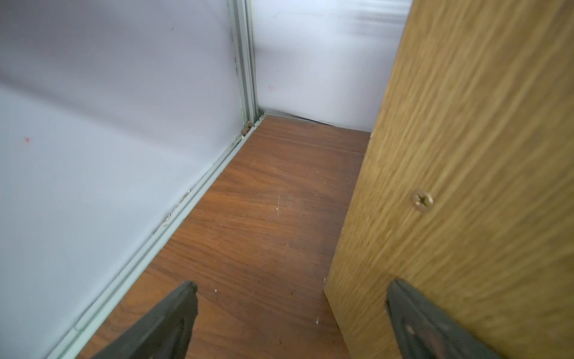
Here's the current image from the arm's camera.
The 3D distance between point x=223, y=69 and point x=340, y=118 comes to 0.26 meters.
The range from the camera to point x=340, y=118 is 0.45 meters.
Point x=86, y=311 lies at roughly 0.23 meters from the camera.
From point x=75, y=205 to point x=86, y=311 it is 0.12 meters.
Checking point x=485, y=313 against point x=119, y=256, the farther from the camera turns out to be point x=119, y=256.
